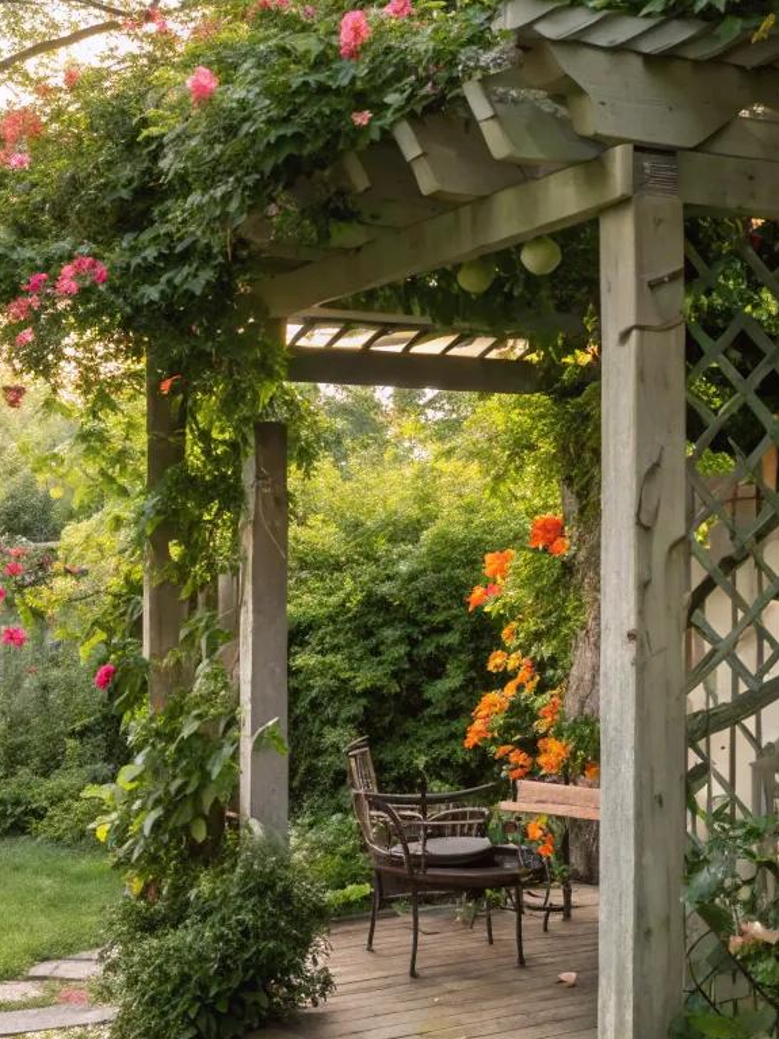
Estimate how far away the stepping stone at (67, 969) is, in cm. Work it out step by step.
Edges: (26, 974), (99, 967)
Physical size ~ 28.2 cm
Size in pixels = sqrt((99 - 26)**2 + (974 - 967)**2) = 73 px
Focal length ~ 1490 px
Depth = focal length * physical size / size in pixels = 1490 * 28.2 / 73 = 575.6 cm
